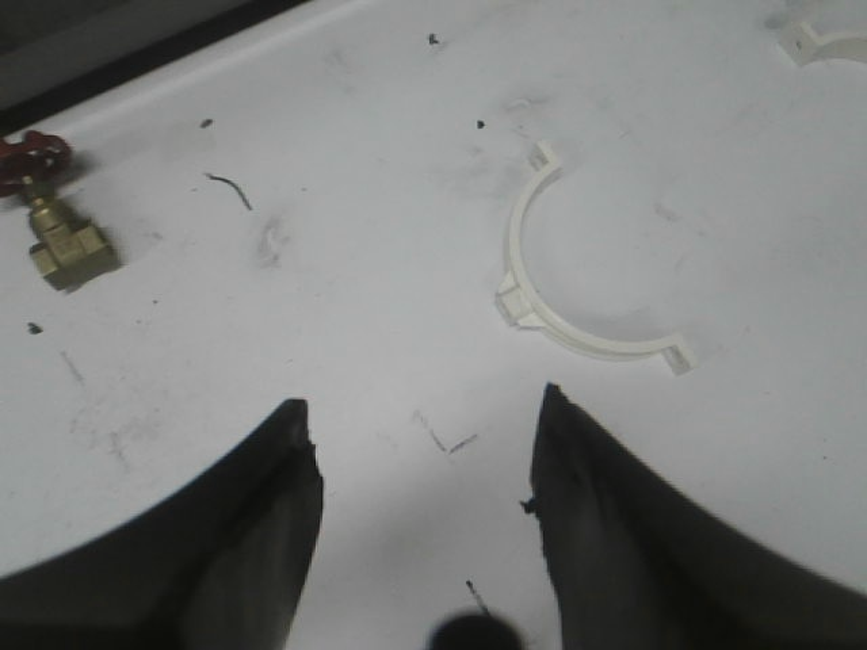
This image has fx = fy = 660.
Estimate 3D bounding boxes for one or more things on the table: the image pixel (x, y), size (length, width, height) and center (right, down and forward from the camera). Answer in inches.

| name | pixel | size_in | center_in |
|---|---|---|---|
| white curved plastic bracket | [518, 299] | [5.8, 3.0, 0.8] | [2.7, -1.0, 14.3] |

